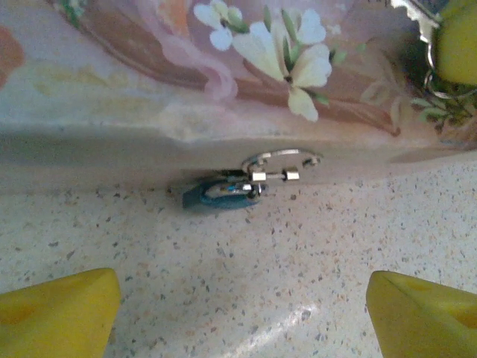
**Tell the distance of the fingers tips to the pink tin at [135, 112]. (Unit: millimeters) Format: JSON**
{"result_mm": 64}

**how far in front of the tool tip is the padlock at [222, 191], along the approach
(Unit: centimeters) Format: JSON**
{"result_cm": 1.7}

